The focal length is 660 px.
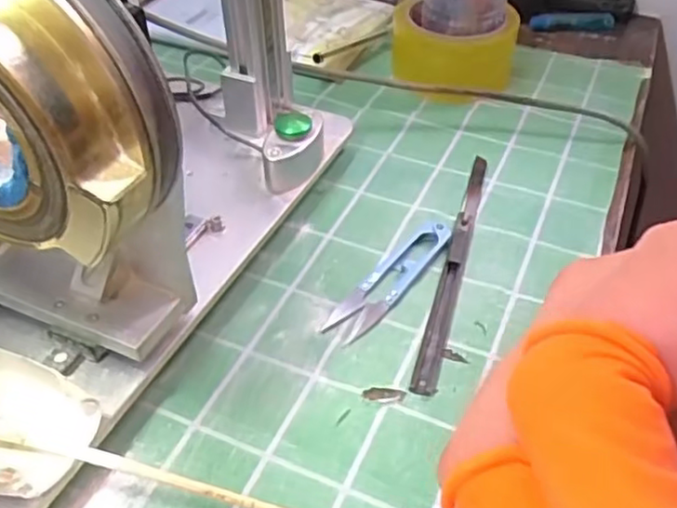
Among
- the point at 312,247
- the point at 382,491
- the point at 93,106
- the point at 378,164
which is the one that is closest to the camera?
the point at 93,106

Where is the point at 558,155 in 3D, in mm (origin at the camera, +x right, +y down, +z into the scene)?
(154, -69, 459)

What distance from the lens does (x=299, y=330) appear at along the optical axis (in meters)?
0.351

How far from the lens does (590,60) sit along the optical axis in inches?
21.58

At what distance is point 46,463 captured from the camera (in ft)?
0.896

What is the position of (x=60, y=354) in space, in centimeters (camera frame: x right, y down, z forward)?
(-12.8, 4.6, 31.0)

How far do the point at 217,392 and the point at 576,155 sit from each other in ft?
0.973

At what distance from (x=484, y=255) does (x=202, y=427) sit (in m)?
0.187

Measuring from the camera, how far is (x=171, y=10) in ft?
1.982

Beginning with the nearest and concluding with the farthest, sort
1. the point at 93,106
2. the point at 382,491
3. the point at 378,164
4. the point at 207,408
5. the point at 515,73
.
the point at 93,106, the point at 382,491, the point at 207,408, the point at 378,164, the point at 515,73

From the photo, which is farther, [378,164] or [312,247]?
[378,164]

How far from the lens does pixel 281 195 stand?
0.401 meters

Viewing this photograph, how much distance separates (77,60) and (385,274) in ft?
0.701

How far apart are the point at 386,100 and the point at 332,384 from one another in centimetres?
25.8

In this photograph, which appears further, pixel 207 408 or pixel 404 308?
pixel 404 308

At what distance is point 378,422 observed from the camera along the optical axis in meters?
0.308

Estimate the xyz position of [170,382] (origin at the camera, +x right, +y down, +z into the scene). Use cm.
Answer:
(-8.3, 6.4, 33.0)

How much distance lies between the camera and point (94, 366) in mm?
312

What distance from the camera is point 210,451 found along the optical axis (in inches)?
11.87

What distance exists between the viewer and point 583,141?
0.473 metres

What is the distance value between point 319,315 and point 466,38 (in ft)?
0.839

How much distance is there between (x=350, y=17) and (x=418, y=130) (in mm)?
166

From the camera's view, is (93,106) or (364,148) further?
(364,148)
